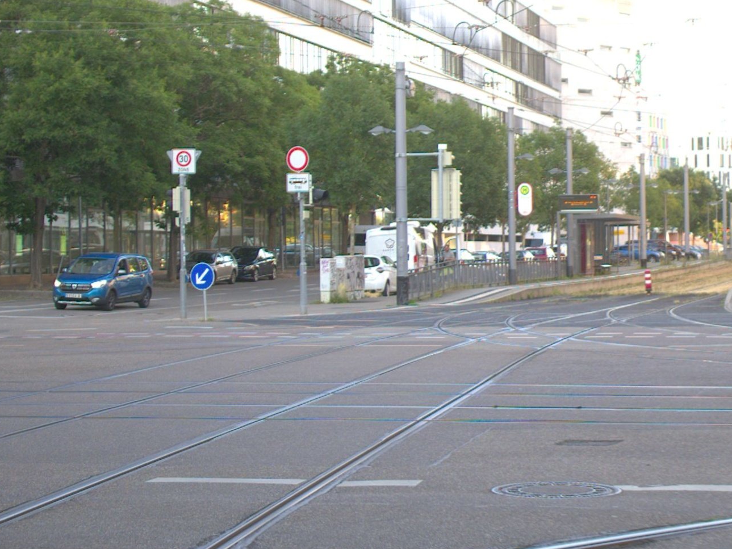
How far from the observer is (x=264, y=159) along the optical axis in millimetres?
77751

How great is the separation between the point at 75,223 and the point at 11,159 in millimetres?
5244

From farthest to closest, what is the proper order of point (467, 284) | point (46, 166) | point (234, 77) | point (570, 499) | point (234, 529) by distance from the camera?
point (234, 77), point (46, 166), point (467, 284), point (570, 499), point (234, 529)

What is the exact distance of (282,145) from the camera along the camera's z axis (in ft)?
254

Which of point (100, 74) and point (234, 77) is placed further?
point (234, 77)

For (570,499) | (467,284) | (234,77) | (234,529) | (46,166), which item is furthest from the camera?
(234,77)

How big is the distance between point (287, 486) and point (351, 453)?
2248 mm

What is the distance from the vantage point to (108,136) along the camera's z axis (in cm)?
6230

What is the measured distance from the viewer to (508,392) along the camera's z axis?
22215 mm

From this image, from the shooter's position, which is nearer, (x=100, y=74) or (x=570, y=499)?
(x=570, y=499)

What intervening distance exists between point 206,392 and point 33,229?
46549mm

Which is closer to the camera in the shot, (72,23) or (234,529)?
(234,529)

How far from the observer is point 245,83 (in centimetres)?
7507

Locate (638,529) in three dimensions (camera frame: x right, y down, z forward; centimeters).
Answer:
(153, 142, 1090)

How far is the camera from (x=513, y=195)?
7642 cm

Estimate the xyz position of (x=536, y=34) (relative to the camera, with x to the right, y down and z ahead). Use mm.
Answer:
(3043, -4239, 34515)

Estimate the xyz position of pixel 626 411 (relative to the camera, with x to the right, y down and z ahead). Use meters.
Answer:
(2.61, 1.36, 19.41)

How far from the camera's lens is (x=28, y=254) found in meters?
74.5

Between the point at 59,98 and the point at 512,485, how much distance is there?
166 ft

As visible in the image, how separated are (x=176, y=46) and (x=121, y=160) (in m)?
5.15

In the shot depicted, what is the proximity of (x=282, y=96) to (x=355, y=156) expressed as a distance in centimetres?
1389

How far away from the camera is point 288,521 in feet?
37.1

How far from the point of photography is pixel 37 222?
67.6 metres
